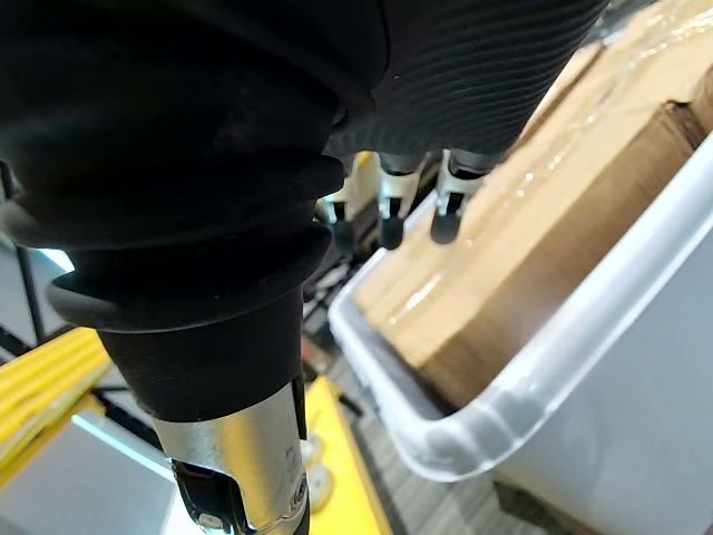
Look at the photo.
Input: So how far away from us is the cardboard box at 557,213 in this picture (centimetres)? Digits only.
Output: 22.6
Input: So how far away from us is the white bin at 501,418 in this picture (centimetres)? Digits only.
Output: 18.0
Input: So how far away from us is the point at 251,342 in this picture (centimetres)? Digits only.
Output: 6.1
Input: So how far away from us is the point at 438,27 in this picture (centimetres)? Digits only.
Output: 6.2
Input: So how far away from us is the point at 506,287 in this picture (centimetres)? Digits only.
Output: 22.2
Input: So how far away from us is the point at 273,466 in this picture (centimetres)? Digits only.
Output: 7.3
